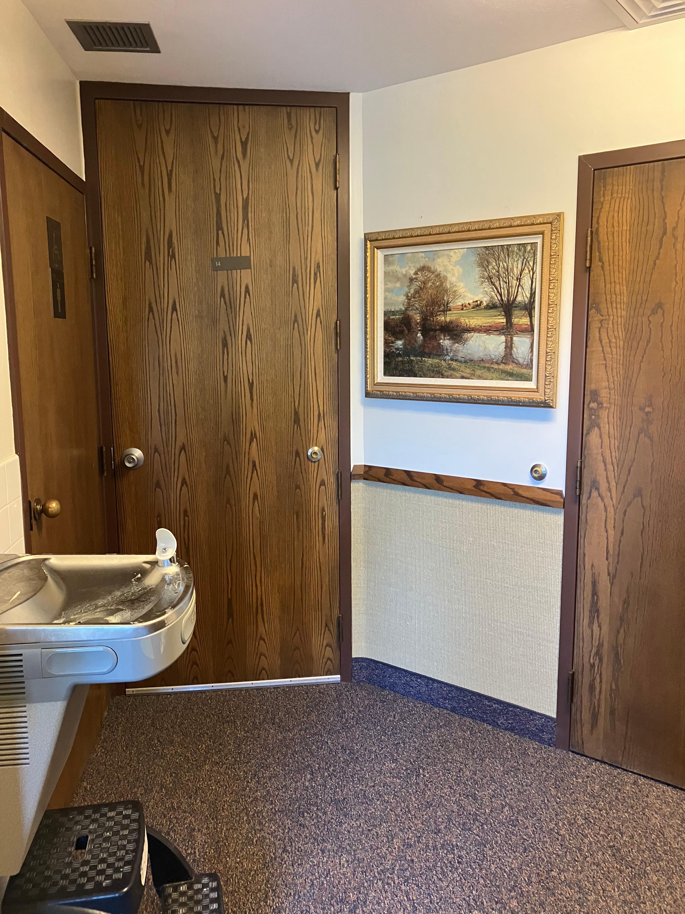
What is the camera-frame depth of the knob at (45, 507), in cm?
212.8
